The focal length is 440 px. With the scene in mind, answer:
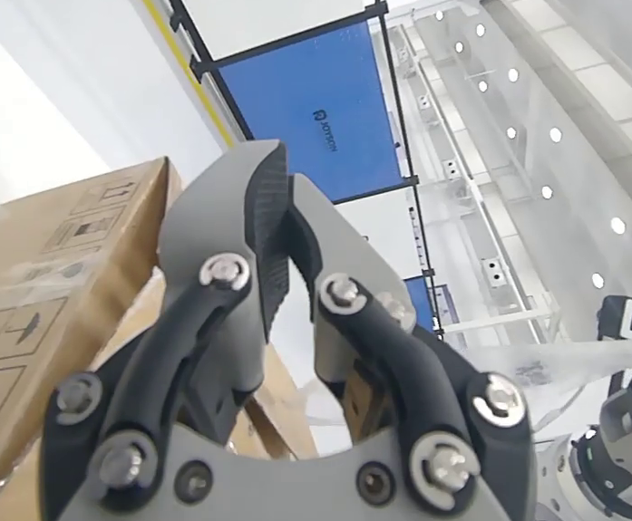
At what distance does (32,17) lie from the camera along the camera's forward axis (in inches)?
45.52

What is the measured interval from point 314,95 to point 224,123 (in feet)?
1.993

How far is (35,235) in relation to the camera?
273 mm

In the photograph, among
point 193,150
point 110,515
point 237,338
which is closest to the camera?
point 110,515

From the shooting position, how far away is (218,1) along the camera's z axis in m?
2.054

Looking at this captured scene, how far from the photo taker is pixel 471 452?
0.231ft

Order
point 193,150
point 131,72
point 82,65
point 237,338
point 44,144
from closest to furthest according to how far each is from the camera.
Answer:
1. point 237,338
2. point 44,144
3. point 82,65
4. point 131,72
5. point 193,150

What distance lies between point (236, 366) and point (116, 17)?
2022mm

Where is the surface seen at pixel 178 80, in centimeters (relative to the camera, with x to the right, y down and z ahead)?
(-72.2, -94.0, 212.0)

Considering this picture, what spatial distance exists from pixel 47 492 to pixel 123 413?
0.055 feet

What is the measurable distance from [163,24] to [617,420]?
2399 millimetres

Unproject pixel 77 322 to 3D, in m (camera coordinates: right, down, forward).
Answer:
(-0.113, 0.030, 0.204)

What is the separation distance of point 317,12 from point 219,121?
89.4 centimetres

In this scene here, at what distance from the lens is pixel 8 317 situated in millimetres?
216

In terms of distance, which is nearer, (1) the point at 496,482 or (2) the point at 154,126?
(1) the point at 496,482

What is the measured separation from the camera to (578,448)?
0.343 metres

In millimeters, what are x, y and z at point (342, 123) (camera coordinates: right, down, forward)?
(185, -906, 2816)

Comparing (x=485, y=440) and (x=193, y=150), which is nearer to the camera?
(x=485, y=440)

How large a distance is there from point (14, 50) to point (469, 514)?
1485 millimetres

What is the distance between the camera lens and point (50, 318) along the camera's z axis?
0.206 m

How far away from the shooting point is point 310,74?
8.165 feet

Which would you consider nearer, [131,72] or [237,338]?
[237,338]

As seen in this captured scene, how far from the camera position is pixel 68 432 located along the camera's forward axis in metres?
0.074
